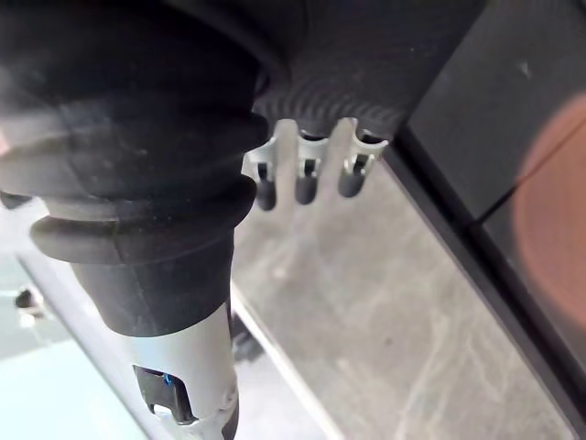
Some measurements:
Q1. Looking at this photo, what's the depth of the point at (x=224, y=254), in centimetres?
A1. 6.6

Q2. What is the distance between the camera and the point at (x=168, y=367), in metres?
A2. 0.067

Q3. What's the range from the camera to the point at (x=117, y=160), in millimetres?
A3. 43

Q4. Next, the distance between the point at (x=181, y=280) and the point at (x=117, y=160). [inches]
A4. 1.1

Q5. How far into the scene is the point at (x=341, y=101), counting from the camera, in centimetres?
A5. 7.1

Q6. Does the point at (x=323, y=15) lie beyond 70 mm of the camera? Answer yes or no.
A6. No.

